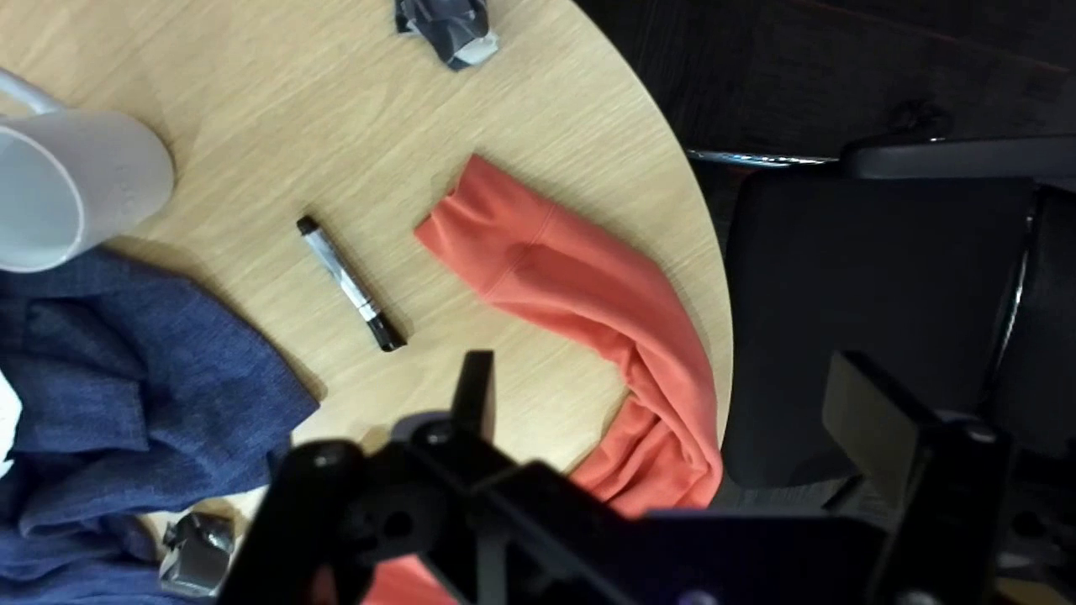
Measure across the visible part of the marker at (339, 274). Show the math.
Physical span ≈ 13.3 cm
Edge pixels: (299, 220), (396, 349)
Apparent span = √((396 - 299)² + (349 - 220)²) = 161 px
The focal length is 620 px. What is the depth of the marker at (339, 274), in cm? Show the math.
Distance = focal length × physical span / apparent span = 620 × 13.3 / 161 = 51.2 cm
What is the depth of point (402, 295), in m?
0.532
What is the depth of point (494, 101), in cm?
47.5
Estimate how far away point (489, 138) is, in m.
0.485
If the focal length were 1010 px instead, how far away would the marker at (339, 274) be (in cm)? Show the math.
Distance = focal length × physical span / apparent span = 1010 × 13.3 / 161 = 83.4 cm
